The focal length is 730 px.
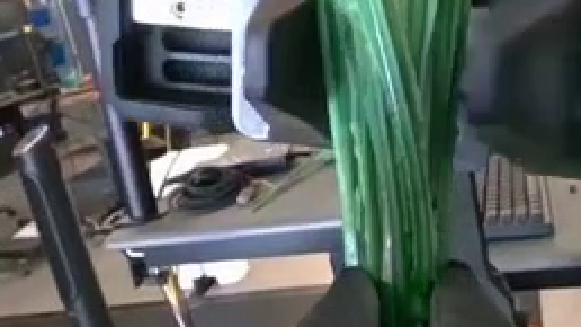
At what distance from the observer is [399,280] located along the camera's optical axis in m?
0.099

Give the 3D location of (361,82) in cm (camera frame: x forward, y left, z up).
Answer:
(10.4, -1.0, 1.2)

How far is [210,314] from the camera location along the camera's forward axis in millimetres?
3193

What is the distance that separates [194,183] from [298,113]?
112.5 cm

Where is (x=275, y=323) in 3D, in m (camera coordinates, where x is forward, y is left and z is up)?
(2.949, 0.058, -0.647)

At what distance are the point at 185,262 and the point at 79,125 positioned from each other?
13.143 ft

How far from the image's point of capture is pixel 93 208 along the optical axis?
15.583ft

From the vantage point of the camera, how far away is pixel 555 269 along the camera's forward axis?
89.2 cm

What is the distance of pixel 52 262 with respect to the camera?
255.4cm

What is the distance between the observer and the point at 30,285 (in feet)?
13.356

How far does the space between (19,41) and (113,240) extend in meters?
3.631

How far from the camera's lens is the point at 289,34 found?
105 mm

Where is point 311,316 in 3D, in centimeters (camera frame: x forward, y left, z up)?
(8.7, -0.3, -1.8)

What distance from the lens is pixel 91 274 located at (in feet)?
8.504

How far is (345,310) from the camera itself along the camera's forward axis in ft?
0.293

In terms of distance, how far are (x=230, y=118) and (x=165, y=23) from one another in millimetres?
30
